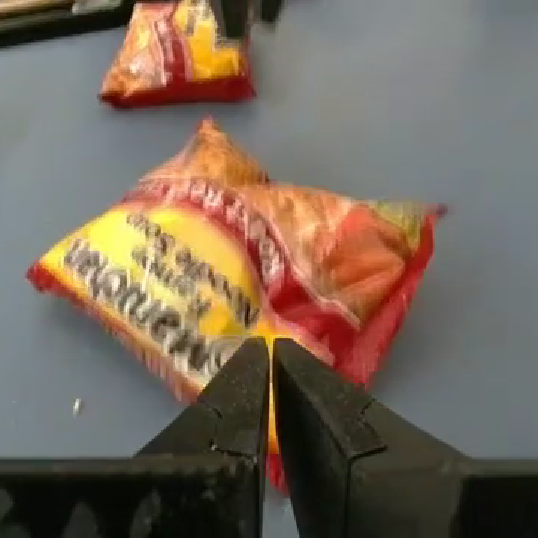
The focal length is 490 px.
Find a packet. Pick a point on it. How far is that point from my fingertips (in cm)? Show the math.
Where the fingertips would meet: pixel (270, 358), depth ≈ 11.0 cm
Packet: pixel (226, 256), depth ≈ 16.9 cm
Ahead = object depth − fingertip depth = 16.9 − 11.0 = 5.9 cm
Right of the fingertips ≈ -1.0 cm
Down from the fingertips ≈ -2.5 cm
Distance = √(ahead² + right² + down²) = √(5.9² + (-1.0)² + (-2.5)²) = 6.5 cm
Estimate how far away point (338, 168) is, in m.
0.268
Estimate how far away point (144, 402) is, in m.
0.181
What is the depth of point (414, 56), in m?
0.353
